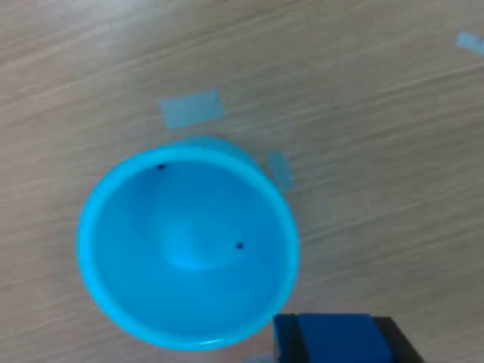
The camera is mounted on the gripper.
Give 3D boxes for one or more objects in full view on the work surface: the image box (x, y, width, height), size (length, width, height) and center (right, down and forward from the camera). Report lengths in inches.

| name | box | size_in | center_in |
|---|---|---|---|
| blue plastic cup | [78, 138, 221, 212] | [3.8, 3.7, 3.0] | [-0.9, 0.9, 9.5] |

